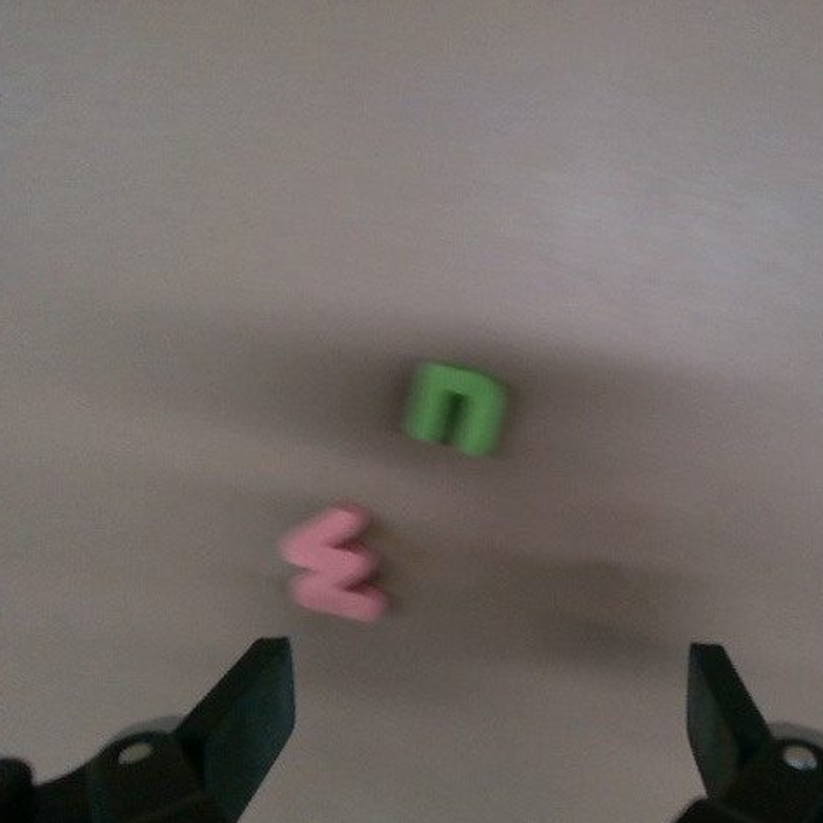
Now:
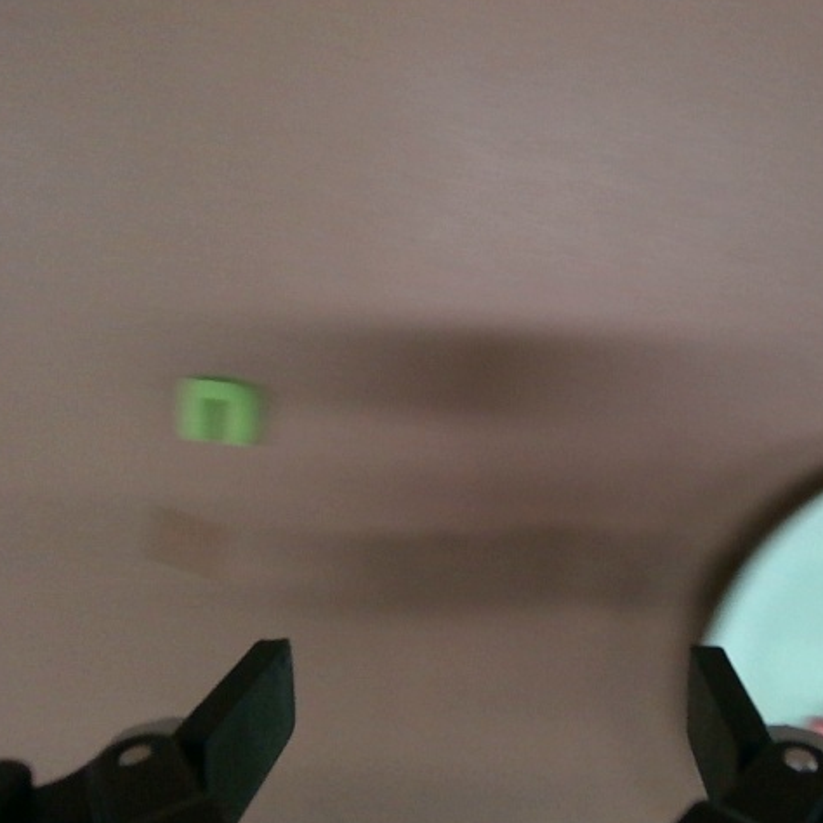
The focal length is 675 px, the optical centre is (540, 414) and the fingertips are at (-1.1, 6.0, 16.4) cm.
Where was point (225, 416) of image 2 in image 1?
[464, 417]
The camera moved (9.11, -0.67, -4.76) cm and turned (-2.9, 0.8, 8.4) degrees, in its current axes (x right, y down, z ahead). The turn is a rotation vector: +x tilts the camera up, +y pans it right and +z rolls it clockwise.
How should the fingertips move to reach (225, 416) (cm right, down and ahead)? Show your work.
Same point in image 1: (464, 417)
Lens distortion: small
Corrected for the turn = (464, 417) rotated by (2.9, -0.8, -8.4) degrees = (453, 395)
Disparity in x = 453 − 225 = 228 px
Pixels from centre = 453 − 540 = -87 px
Depth = (focal length × move right − pixels from centre × move ahead) / disparity = (675 × 9.11 − (-87) × (-4.76)) / 228 = (6149.25 − 414.12) / 228 = 5735.13 / 228 = 25.2 cm
Right of the camera = (x − centre x) × depth / focal length = (225 − 540) × 25.2 / 675 = -11.8 cm
Down from the camera = (y − centre y) × depth / focal length = (416 − 414) × 25.2 / 675 = 0.1 cm
Offset = (right, down, depth) − fingertips = (-11.8, 0.1, 25.2) − (-1.1, 6.0, 16.4) = (-10.7, -5.9, 8.8) cm
Would closing now pinch that exact spot? no
